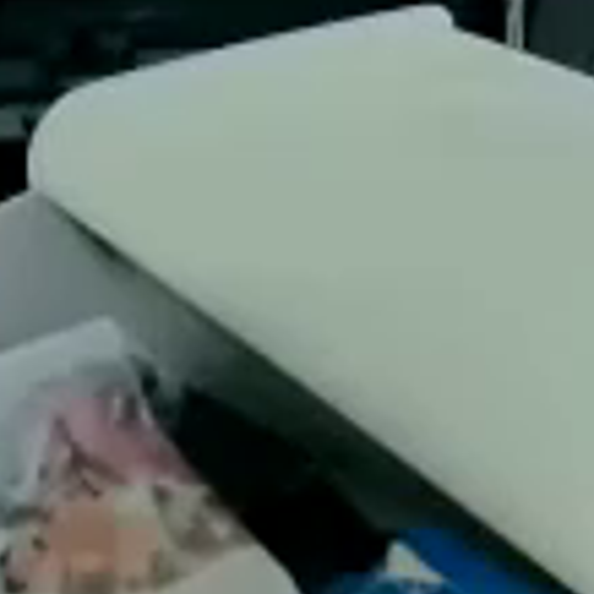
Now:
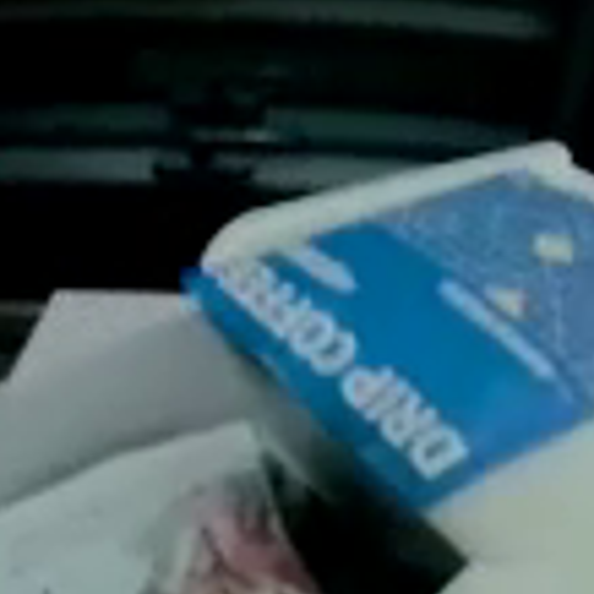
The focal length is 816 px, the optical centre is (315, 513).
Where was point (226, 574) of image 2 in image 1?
[87, 468]
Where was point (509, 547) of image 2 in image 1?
[423, 404]
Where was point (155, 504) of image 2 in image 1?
out of view
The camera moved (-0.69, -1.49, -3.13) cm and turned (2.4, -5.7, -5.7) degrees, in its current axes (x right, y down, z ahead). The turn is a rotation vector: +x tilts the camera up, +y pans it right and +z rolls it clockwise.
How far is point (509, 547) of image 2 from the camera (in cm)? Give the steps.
Same point in image 1: (423, 404)
Lens distortion: small
Corrected for the turn = (423, 404) rotated by (-2.4, 5.7, 5.7) degrees = (515, 452)
Shift in y = 452 - 547 = -95 px
Pixels from centre = 452 - 513 = -61 px
Depth = (focal length * move down - pixels from centre * move ahead) / shift = (816 * (-1.49) - (-61) * (-3.13)) / (-95) = (-1215.84 - 190.93) / (-95) = -1406.77 / (-95) = 14.8 cm
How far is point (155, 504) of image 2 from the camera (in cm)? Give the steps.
Same point in image 1: out of view, so can't triangulate
Estimated depth ≈ 20.2 cm
